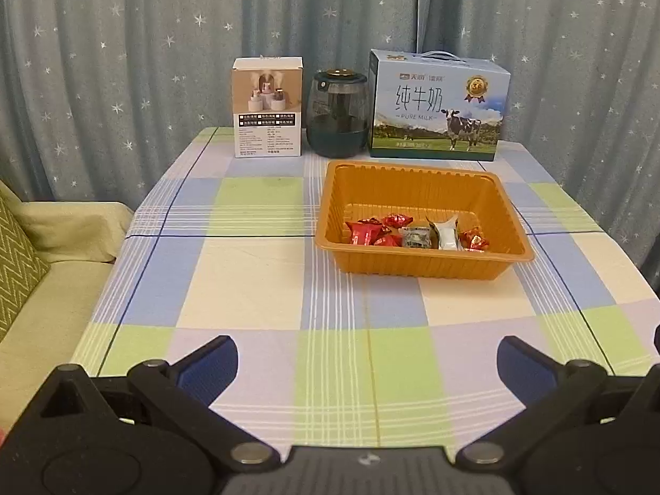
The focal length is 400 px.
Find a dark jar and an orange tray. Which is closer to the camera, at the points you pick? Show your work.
Dark jar: at (339, 121), depth: about 74.3 cm
Orange tray: at (506, 205), depth: about 55.7 cm
Comparison: 55.7 < 74.3
Closer: orange tray
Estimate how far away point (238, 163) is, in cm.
73.6
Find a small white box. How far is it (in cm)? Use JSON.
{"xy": [267, 108], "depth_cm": 70.8}
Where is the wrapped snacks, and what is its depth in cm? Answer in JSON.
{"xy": [417, 235], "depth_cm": 55.3}
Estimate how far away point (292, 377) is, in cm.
38.1
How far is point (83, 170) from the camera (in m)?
0.970
